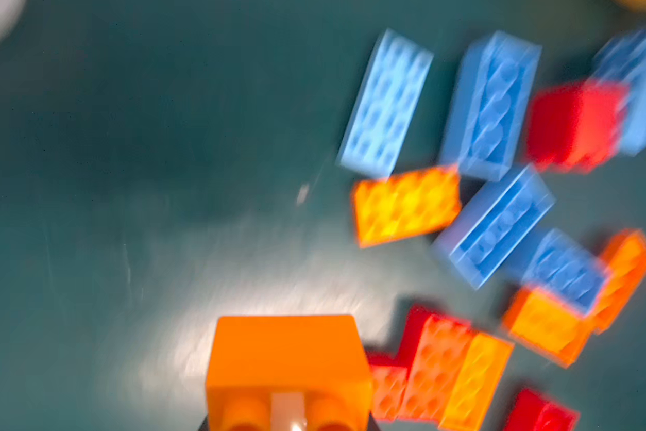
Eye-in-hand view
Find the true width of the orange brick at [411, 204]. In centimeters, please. It's about 3.6 cm across.
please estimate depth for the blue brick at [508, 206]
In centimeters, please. Maybe 20.8 cm.
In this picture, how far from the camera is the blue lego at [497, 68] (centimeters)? Looks like 19.3 cm.
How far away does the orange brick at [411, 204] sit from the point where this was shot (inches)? The depth is 8.1 in.
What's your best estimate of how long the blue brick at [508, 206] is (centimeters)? About 7.4 cm, I think.
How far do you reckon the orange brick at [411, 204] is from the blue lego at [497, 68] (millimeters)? Approximately 84 mm.
